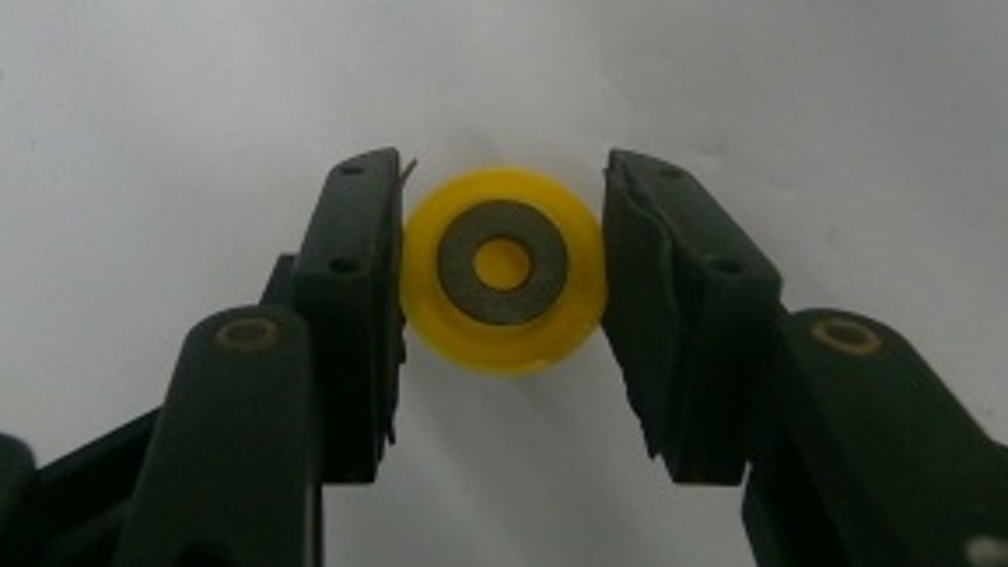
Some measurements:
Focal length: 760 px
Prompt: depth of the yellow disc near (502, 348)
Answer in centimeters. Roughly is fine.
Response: approx. 9 cm

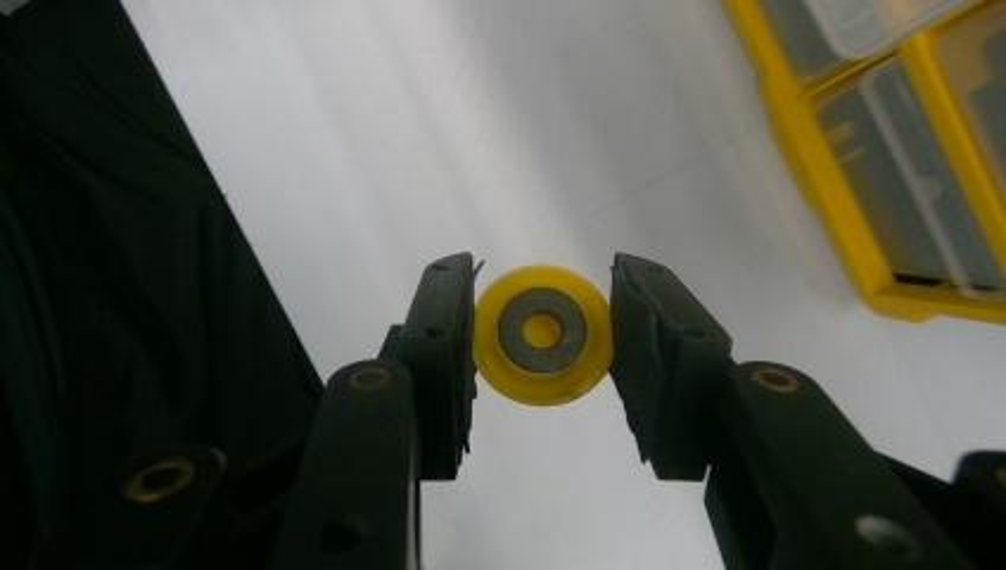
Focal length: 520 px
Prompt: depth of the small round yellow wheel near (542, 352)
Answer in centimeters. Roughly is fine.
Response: approx. 9 cm

